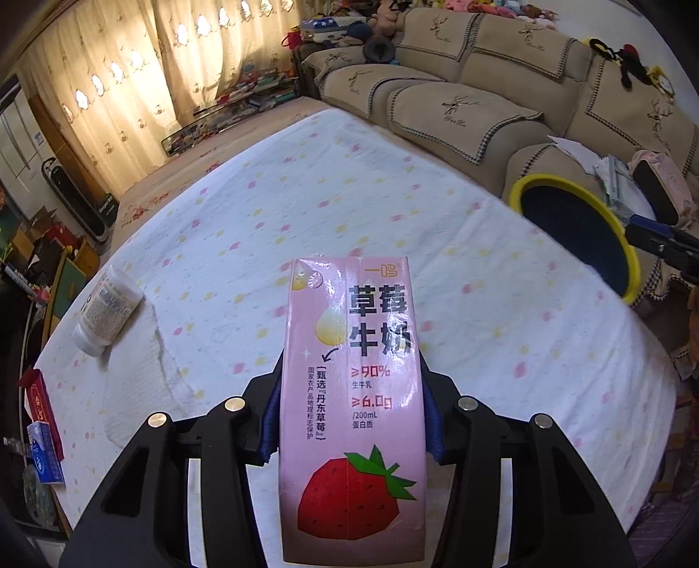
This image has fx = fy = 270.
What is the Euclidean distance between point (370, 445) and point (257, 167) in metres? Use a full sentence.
The distance from point (370, 445) to point (257, 167) is 0.278 m.
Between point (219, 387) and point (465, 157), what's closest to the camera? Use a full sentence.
When point (219, 387) and point (465, 157) are compared by distance to the camera, the closer is point (219, 387).
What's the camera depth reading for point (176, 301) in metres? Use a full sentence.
In this image, the depth of point (176, 301) is roughly 0.195 m.
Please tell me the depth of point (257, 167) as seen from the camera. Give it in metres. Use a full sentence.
From where the picture was taken, point (257, 167) is about 0.259 m away.
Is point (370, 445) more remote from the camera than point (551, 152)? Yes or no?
no
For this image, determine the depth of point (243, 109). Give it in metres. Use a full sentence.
The scene depth at point (243, 109) is 1.776 m.
